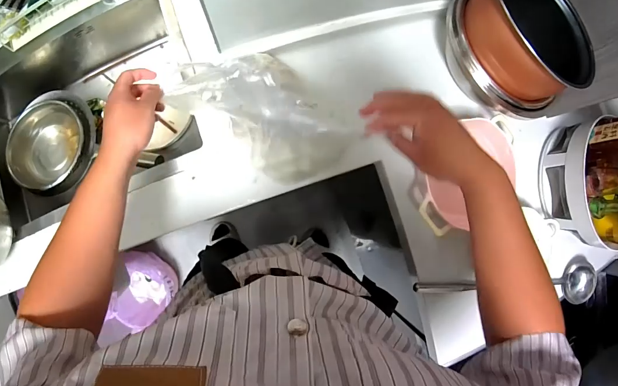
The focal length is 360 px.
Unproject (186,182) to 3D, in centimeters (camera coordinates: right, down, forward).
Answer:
(-19.8, -1.9, 56.3)

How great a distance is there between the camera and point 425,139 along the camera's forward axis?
333mm

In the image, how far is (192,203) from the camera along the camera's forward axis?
56.7 centimetres

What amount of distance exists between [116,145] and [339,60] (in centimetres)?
38.8

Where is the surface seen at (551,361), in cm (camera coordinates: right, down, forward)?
(24.2, 15.3, 26.0)

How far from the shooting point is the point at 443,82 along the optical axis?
23.58 inches

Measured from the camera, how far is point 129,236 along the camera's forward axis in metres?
0.560

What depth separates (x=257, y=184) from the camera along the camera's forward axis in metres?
0.567

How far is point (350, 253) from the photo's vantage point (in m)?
1.315

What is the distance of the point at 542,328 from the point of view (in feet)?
0.919

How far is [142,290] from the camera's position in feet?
3.723

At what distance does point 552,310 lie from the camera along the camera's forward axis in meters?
0.284

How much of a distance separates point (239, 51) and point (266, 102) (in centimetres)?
19.9

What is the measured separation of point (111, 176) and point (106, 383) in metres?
0.220

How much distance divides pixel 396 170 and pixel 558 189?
1.090 ft

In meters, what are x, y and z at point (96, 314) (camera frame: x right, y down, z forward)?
(-0.212, 0.121, 0.299)

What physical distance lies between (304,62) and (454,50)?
247 millimetres
